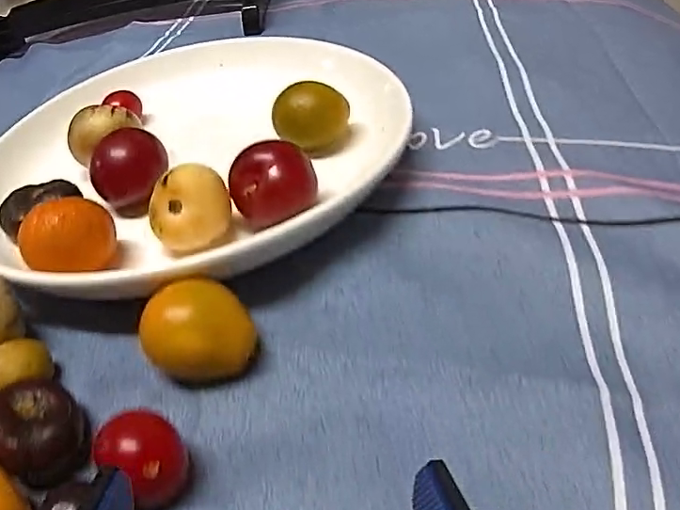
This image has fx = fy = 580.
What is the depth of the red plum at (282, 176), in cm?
24.7
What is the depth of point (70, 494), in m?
0.160
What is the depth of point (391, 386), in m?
0.198
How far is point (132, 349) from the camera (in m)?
0.231
